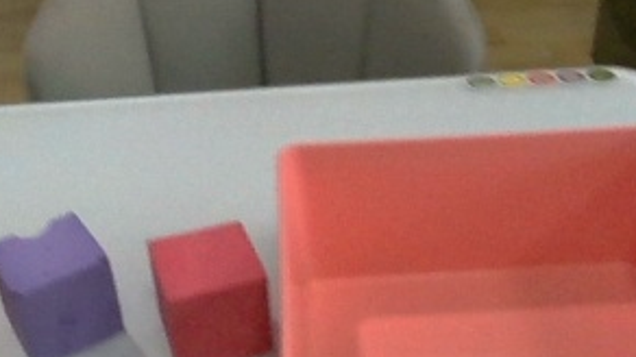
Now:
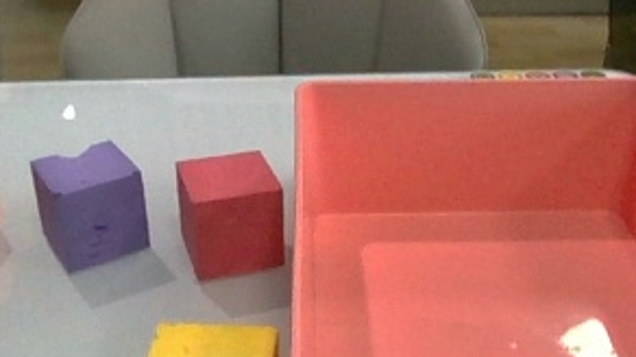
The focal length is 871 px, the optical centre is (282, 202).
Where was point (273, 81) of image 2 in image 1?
[255, 96]
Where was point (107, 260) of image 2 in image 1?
[79, 350]
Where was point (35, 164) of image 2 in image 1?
out of view
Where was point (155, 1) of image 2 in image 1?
out of view
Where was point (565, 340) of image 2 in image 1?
out of view
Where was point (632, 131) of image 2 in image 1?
out of view
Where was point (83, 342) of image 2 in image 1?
out of view
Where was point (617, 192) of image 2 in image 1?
out of view
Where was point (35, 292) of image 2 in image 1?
out of view
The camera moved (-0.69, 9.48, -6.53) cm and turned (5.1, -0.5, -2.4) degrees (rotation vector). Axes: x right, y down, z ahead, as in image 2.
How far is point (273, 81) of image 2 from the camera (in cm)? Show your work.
Match in image 1: (255, 96)
Lens distortion: small
Corrected for the turn = (255, 96) rotated by (-5.1, 0.5, 2.4) degrees = (266, 173)
Parallax in y = 173 - 81 = 92 px
Pixels from centre = 173 - 202 = -29 px
Depth = (focal length * move down - pixels from centre * move ahead) / parallax = (871 * 9.48 - (-29) * (-6.53)) / 92 = (8257.08 - 189.37) / 92 = 8067.71 / 92 = 87.7 cm
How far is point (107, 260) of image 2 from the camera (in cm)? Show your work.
Match in image 1: (79, 350)
Lens distortion: small
Corrected for the turn = (79, 350) rotated by (-5.1, 0.5, 2.4) degrees = (75, 422)
Parallax in y = 422 - 260 = 162 px
Pixels from centre = 422 - 202 = 220 px
Depth = (focal length * move down - pixels from centre * move ahead) / parallax = (871 * 9.48 - 220 * (-6.53)) / 162 = (8257.08 - (-1436.6)) / 162 = 9693.68 / 162 = 59.8 cm
